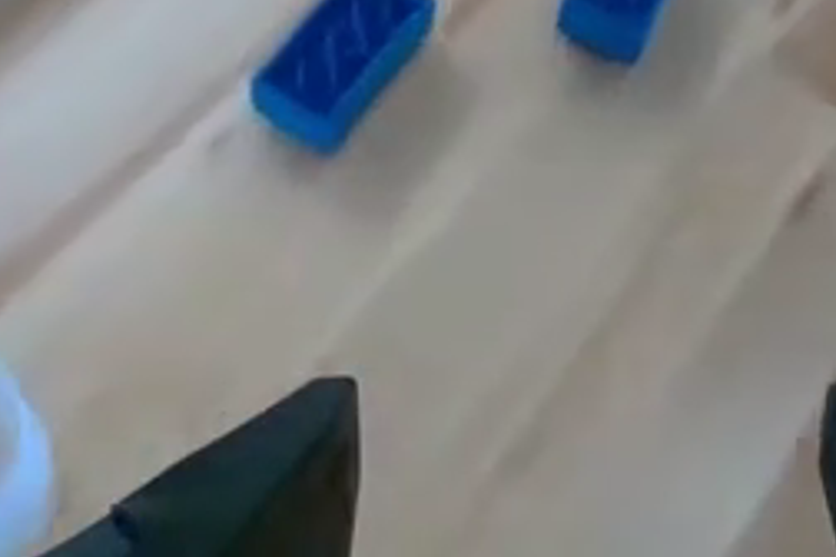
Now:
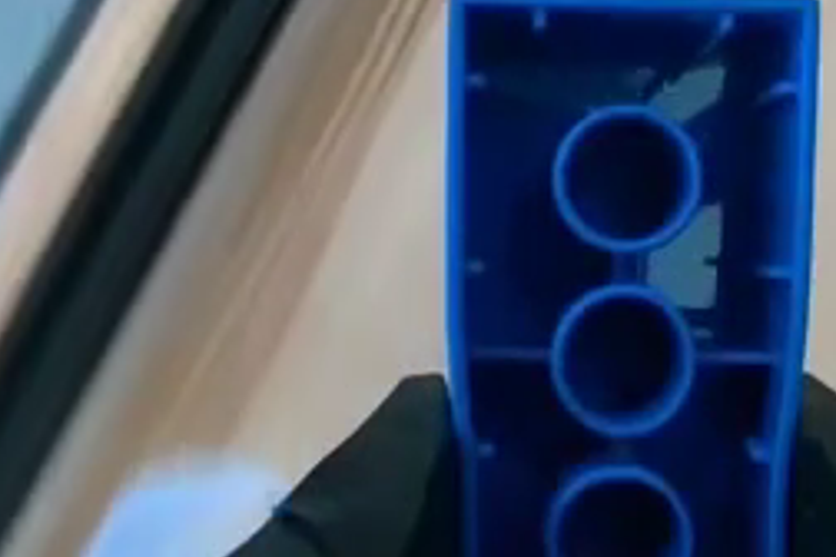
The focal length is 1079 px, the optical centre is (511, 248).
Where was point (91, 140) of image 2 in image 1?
out of view
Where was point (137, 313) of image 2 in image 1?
out of view
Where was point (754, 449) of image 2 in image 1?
on the gripper
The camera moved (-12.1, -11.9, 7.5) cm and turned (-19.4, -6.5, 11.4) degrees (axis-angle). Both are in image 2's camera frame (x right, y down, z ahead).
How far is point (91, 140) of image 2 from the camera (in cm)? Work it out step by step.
Same point in image 1: out of view, so can't triangulate
Estimated depth ≈ 26.6 cm
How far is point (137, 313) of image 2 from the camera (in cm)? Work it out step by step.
Same point in image 1: out of view, so can't triangulate
Estimated depth ≈ 27.0 cm
